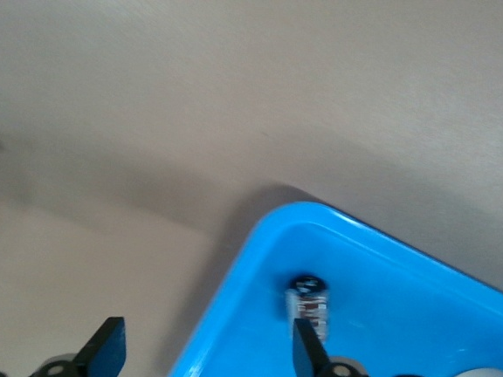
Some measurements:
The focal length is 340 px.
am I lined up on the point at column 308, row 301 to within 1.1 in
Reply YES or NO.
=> NO
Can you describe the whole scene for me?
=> A glossy blue tray with a rounded corner sits on a plain greyish-beige surface and casts a soft shadow. Inside it is a small cylinder with a dark top and a shiny, clear or silvery body, and a bit of something white shows at the right edge. Two black gripper fingers reach in from the bottom of the view.
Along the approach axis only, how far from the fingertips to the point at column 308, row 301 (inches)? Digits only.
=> 3
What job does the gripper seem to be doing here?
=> Probably picking up or placing a small item in the tray.
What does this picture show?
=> It shows a bright blue tray on a plain greyish-beige surface, with a small cylindrical item inside it and dark gripper fingers at the bottom edge.
